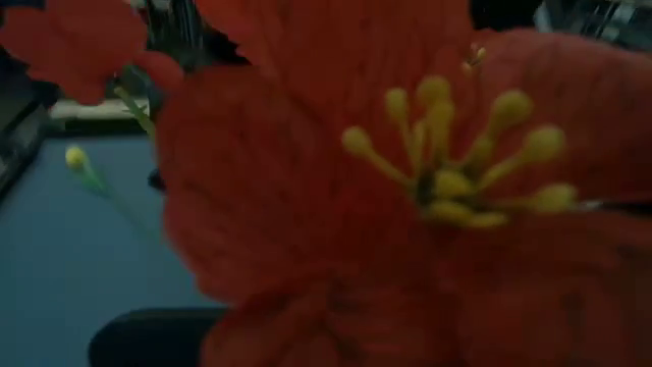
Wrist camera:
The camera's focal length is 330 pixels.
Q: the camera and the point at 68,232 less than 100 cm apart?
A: Yes
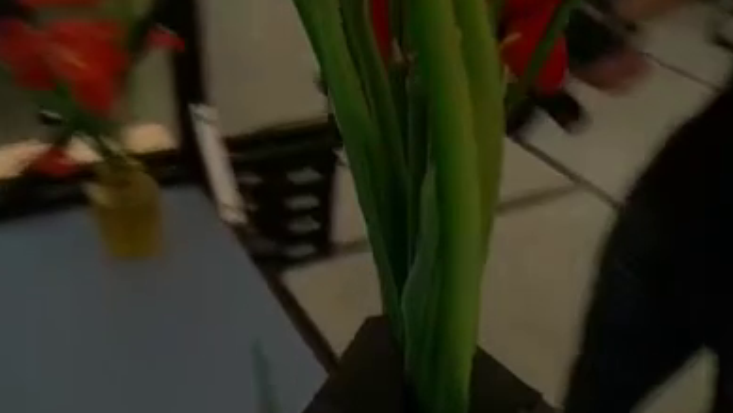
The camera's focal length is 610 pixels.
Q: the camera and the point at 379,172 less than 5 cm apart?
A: No
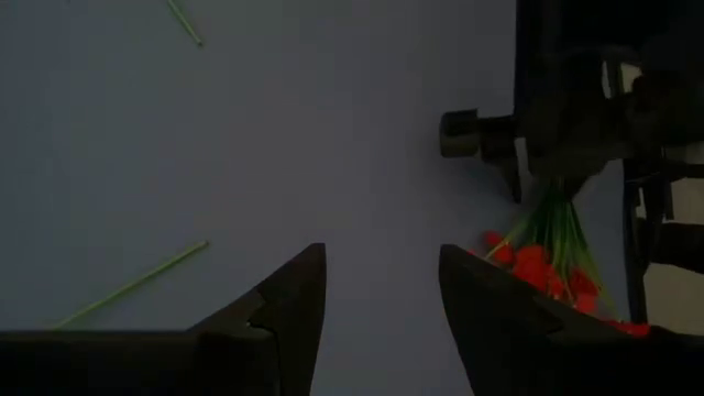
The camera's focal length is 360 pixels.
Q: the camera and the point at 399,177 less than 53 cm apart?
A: Yes
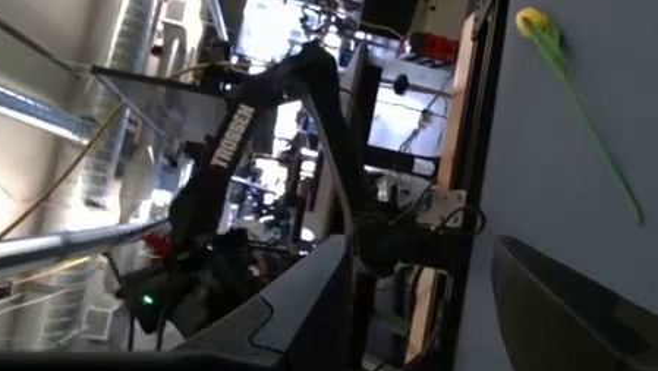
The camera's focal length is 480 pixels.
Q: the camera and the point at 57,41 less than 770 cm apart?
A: Yes
